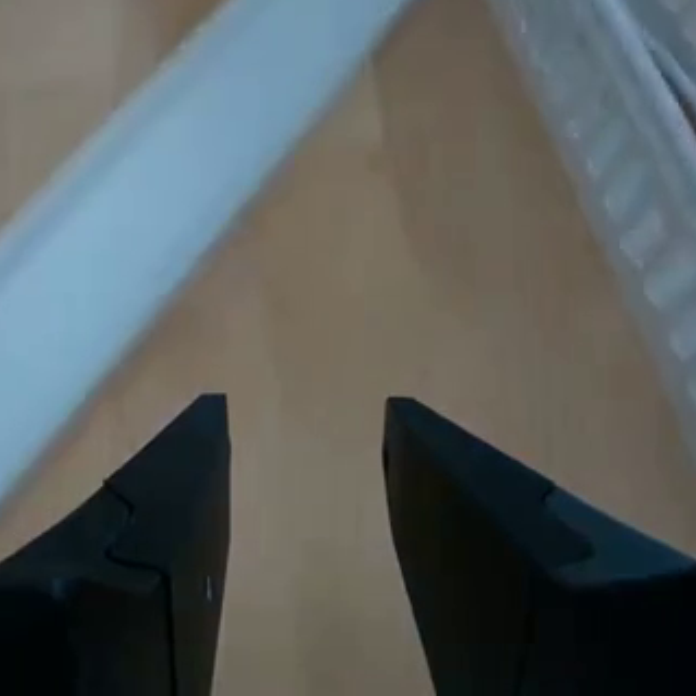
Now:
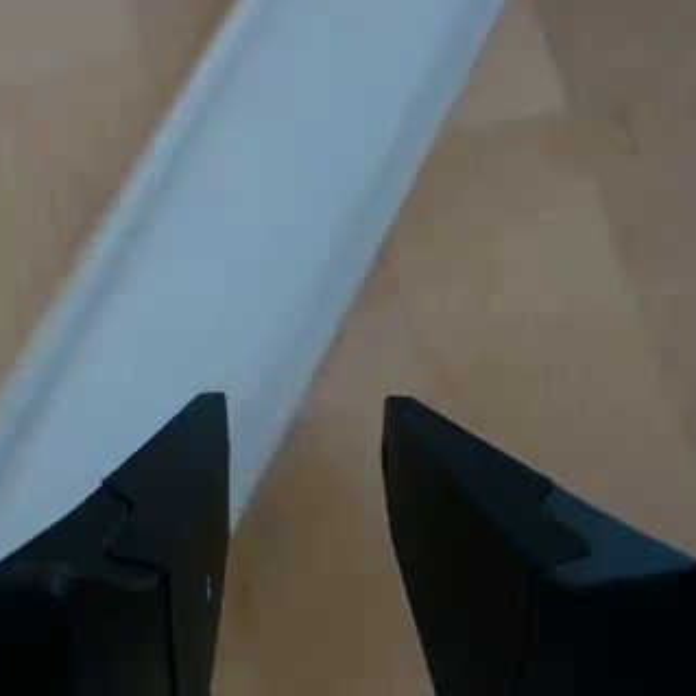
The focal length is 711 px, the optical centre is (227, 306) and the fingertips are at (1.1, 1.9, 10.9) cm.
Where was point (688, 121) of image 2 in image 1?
[452, 163]
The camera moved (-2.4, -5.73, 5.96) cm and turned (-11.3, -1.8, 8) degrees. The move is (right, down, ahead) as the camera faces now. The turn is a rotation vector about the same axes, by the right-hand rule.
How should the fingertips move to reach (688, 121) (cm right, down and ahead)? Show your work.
Match in image 1: (452, 163)
Lens distortion: small
Without the rotation = (452, 163) rotated by (11.3, 1.8, -8) degrees = (459, -28)
Disparity in x = 459 − 688 = -229 px
Pixels from centre = 459 − 227 = 232 px
Depth = (focal length × move right − pixels from centre × move ahead) ÷ disparity = (711 × (-2.4) − 232 × 5.96) ÷ (-229) = (-1706.4 − 1382.72) ÷ (-229) = -3089.12 ÷ (-229) = 13.5 cm
Right of the camera ≈ 8.9 cm
Down from the camera ≈ -3.6 cm
Offset = (right, down, depth) − fingertips = (8.9, -3.6, 13.5) − (1.1, 1.9, 10.9) = (7.8, -5.5, 2.6) cm
Between the fingers? no
